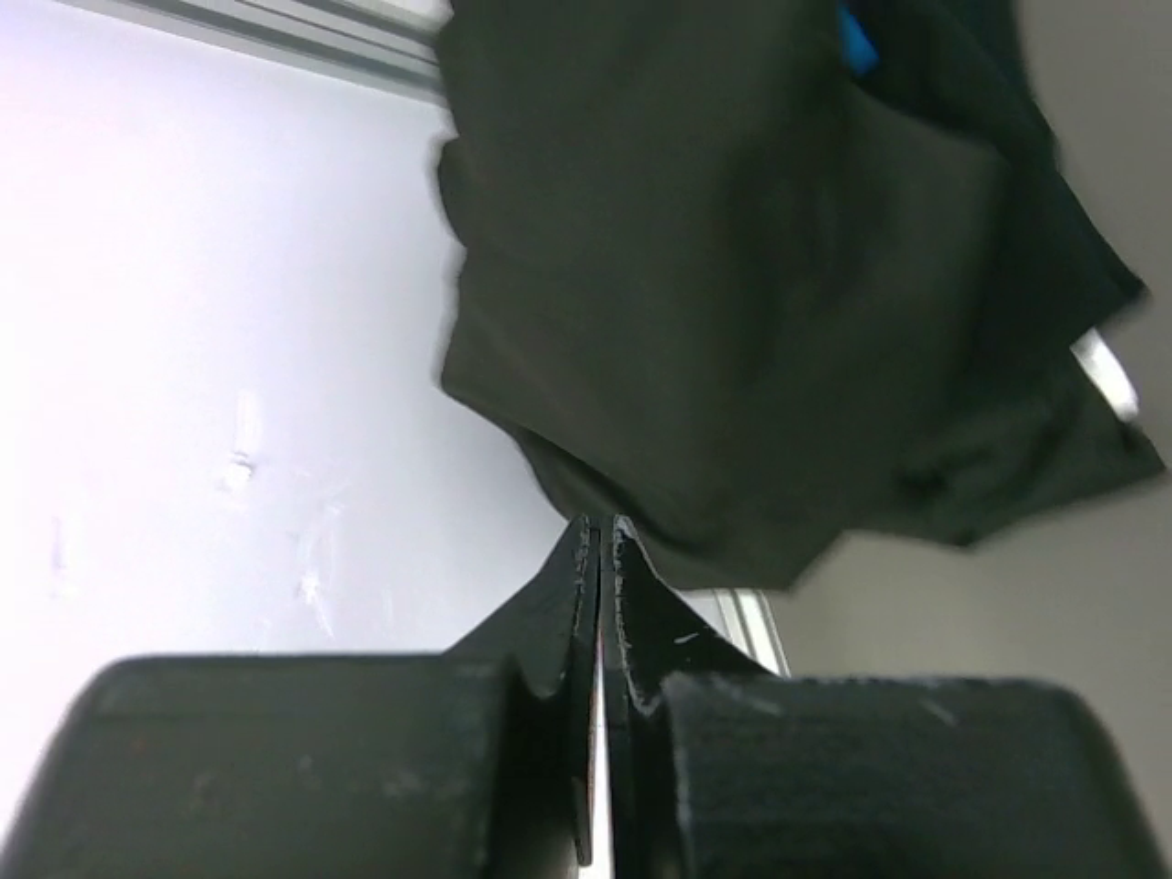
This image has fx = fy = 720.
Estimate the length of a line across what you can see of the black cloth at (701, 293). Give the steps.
Real size ≈ 19.5 cm
Opposite edges: (460, 293), (1108, 293)
Size in pixels = 1108 − 460 = 648 px
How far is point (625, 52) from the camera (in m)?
0.18
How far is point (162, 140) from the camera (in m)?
0.29
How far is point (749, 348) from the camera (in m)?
0.19
